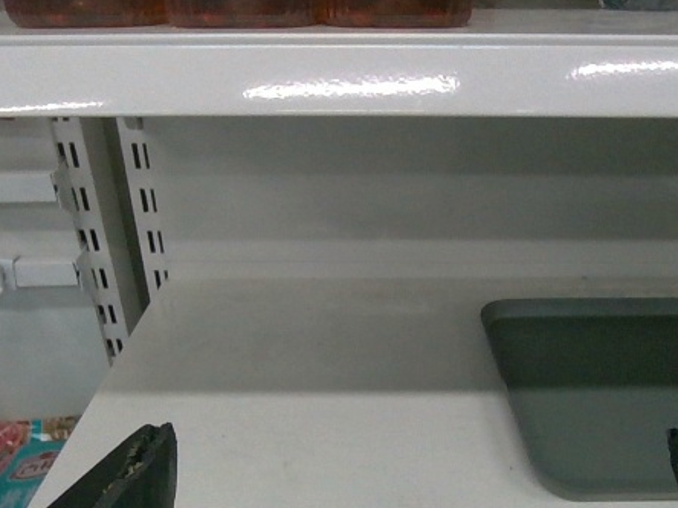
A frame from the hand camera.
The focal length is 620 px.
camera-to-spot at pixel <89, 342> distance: 72.8 centimeters
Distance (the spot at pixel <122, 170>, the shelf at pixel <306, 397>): 32.5 centimeters
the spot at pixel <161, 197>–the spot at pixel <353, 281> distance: 22.1 centimeters
